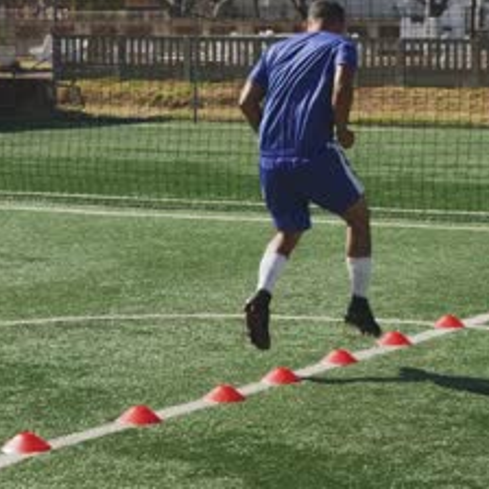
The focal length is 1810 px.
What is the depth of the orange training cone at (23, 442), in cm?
805.5
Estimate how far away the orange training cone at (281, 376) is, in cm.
969.9
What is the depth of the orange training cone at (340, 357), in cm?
1025.8
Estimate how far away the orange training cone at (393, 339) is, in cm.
1096.9
